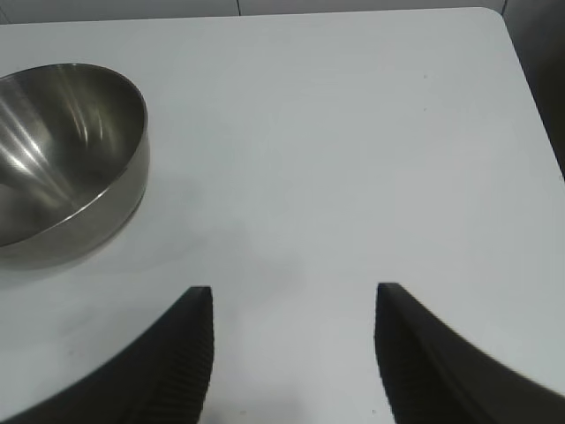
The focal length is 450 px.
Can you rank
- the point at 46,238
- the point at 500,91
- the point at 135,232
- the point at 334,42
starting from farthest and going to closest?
the point at 334,42 → the point at 500,91 → the point at 135,232 → the point at 46,238

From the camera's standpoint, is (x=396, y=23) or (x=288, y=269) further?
(x=396, y=23)

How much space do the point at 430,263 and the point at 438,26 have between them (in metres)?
0.372

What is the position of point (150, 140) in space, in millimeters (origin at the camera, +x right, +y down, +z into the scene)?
(-147, -68, 493)

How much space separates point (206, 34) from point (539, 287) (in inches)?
19.92

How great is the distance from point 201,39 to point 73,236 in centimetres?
37.2

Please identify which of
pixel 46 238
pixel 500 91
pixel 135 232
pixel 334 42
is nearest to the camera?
pixel 46 238

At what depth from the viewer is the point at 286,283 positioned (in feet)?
1.214

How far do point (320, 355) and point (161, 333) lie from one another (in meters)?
0.259

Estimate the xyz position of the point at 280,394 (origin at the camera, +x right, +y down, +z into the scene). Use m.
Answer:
(-0.004, 0.133, 0.315)

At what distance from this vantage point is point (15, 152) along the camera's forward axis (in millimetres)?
448

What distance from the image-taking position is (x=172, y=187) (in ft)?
1.464

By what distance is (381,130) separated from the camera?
1.580ft

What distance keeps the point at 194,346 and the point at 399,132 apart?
415 millimetres

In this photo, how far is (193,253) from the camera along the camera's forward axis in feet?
1.294

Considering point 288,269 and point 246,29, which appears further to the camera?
point 246,29

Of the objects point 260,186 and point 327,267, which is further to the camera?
point 260,186

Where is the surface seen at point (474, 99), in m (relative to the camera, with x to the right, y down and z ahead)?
(0.209, -0.114, 0.505)

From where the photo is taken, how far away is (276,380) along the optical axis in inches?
12.66

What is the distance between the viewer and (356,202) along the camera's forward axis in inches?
16.55

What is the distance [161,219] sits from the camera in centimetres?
42.1

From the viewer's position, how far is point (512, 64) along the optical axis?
541 millimetres

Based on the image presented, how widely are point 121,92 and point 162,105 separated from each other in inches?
4.13
